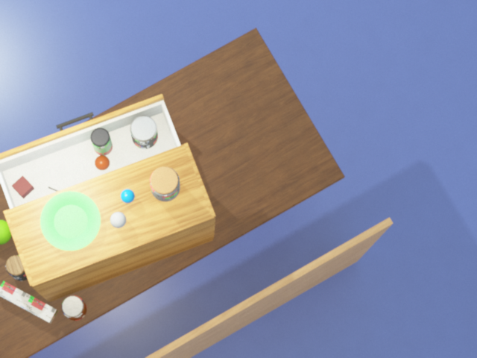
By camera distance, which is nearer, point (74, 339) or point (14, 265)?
point (14, 265)

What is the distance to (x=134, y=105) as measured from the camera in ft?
12.557

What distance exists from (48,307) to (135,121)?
0.662 metres

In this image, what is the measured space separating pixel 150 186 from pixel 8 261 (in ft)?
1.984

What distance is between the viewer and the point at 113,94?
500.1 centimetres

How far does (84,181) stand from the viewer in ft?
12.384

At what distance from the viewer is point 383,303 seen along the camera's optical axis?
4897 millimetres

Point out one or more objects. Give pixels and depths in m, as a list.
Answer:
- box (27, 302): 4.127 m
- ball (102, 162): 3.889 m

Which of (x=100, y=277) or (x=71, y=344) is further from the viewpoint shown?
(x=71, y=344)

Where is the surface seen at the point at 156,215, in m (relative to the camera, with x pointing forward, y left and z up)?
(3.764, 0.218, -0.099)

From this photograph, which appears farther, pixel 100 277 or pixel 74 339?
pixel 74 339

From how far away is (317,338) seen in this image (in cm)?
487.0

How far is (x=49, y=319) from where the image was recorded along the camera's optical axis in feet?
13.517

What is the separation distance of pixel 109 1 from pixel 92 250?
1.556 m

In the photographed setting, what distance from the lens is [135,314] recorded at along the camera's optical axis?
486.6 cm

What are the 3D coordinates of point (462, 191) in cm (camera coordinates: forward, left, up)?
(497.5, -79.0, -4.3)

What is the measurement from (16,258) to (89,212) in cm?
40.4

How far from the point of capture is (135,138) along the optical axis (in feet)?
12.591
